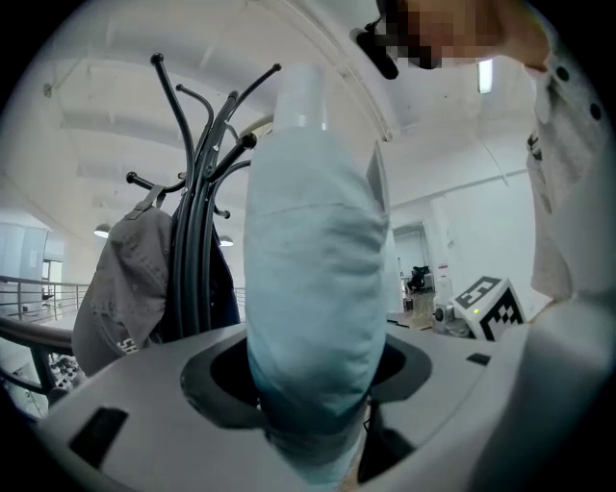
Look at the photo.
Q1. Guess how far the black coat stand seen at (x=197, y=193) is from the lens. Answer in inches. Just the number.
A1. 7.7

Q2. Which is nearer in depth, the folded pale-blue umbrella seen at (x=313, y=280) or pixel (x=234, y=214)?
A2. folded pale-blue umbrella seen at (x=313, y=280)

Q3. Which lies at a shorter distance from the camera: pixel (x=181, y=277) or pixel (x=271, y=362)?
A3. pixel (x=271, y=362)

